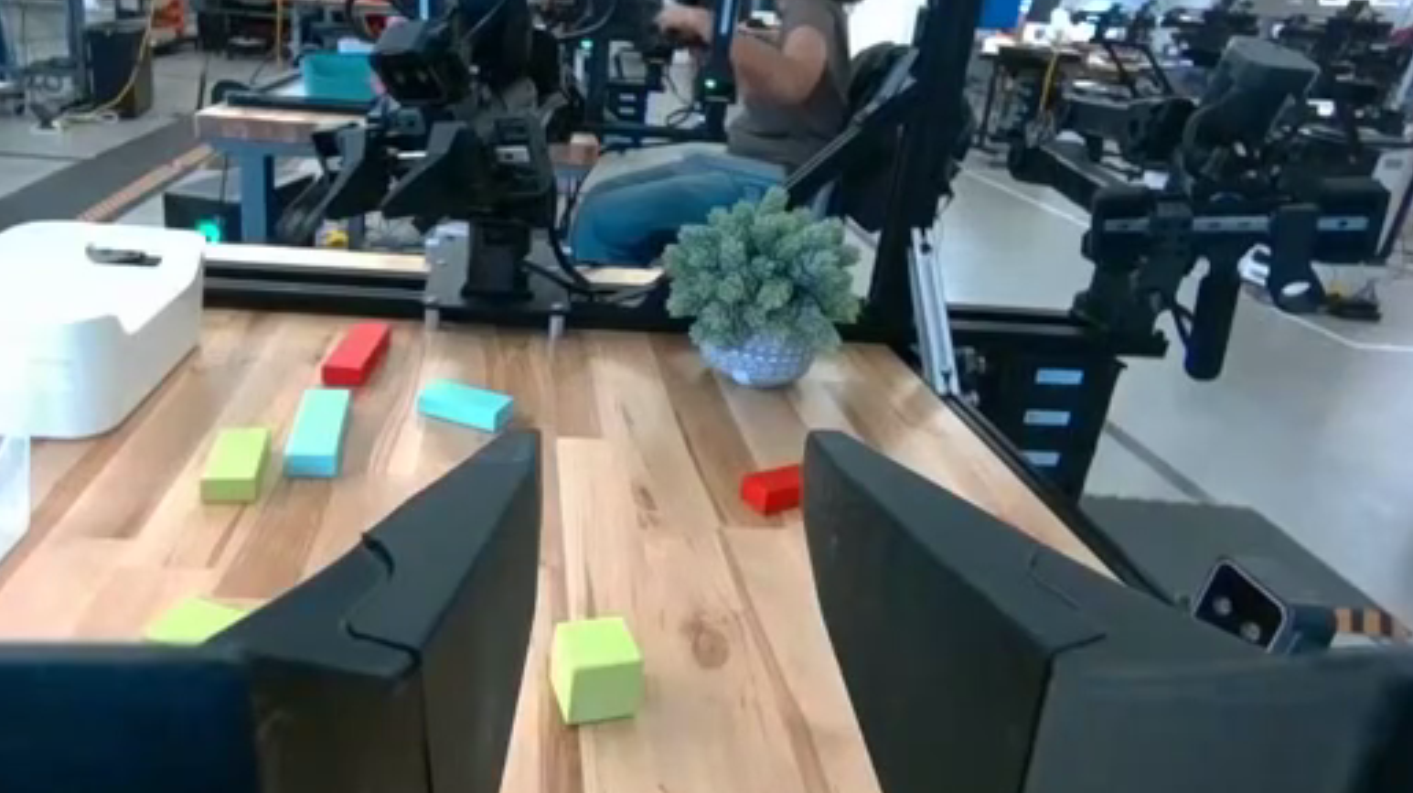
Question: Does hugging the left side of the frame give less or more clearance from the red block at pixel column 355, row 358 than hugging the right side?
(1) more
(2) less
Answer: (2) less

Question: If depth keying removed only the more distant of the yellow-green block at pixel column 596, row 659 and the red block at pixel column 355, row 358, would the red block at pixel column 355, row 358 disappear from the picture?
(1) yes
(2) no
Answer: (1) yes

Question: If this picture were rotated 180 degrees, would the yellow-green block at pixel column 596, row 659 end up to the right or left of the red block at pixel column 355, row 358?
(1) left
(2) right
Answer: (1) left

